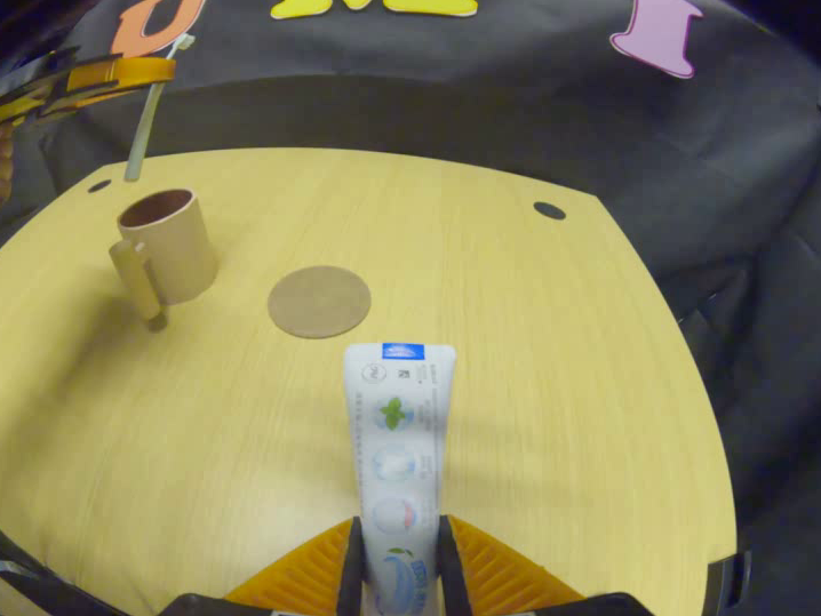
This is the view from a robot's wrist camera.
Prompt: Relative to the round brown coaster near column 319, row 301, tell me if the brown cup near column 168, row 244 is right or left in the image.
Response: left

Prompt: Imagine someone sliding the brown cup near column 168, row 244 over to the white toothpaste tube near column 398, row 444. Right or left, in the image?
Response: right

Prompt: Is the round brown coaster near column 319, row 301 narrow enough relative to a 210 millimetres gripper opening?
Response: yes

